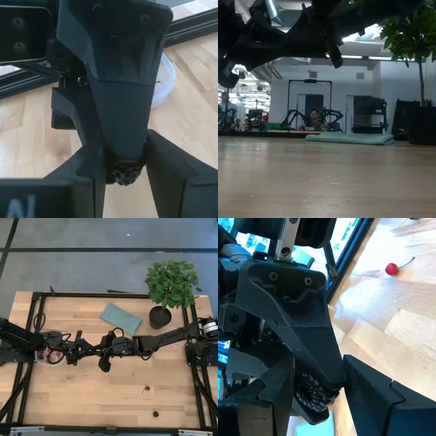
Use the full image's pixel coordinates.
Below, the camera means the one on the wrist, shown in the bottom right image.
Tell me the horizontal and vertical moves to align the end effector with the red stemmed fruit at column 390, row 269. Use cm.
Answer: 15.9 cm to the right; 3.5 cm up
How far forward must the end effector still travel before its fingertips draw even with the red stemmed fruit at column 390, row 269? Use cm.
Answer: about 29.1 cm
